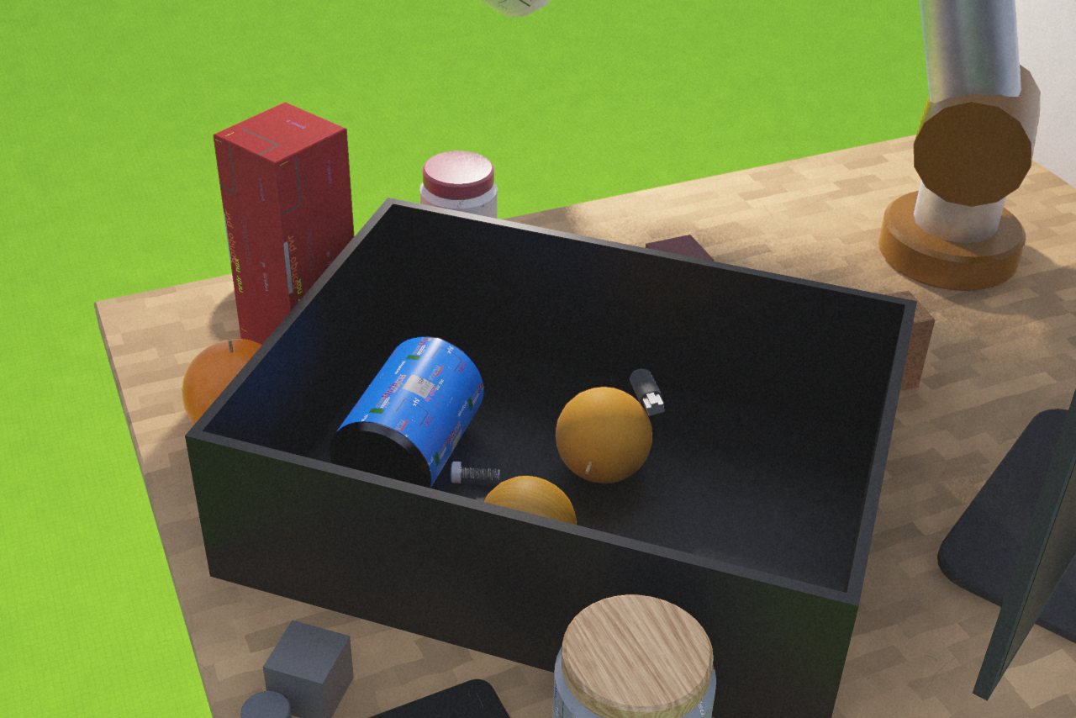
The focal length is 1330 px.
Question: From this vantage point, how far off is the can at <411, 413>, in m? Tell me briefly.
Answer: Around 0.890 meters.

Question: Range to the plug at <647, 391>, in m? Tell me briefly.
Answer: 0.927 meters.

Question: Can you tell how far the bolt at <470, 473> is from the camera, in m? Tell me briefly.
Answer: Looks like 0.935 meters.

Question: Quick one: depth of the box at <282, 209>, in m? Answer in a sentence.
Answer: Its depth is about 0.940 meters.

